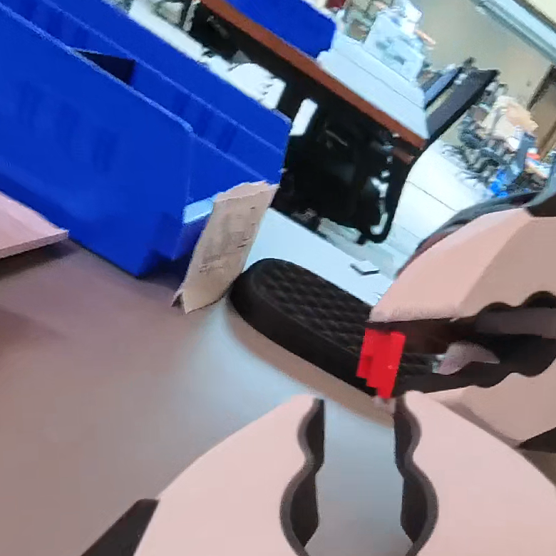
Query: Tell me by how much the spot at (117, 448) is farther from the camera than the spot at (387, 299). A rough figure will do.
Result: 11 cm
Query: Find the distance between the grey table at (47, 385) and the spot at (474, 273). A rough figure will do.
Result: 21 cm
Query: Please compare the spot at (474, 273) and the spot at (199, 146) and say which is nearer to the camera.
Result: the spot at (474, 273)
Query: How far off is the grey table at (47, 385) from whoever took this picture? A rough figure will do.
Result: 28 cm
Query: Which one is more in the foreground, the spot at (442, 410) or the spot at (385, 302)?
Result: the spot at (442, 410)
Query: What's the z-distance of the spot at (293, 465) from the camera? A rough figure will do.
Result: 10 cm
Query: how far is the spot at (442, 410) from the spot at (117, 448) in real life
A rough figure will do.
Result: 19 cm
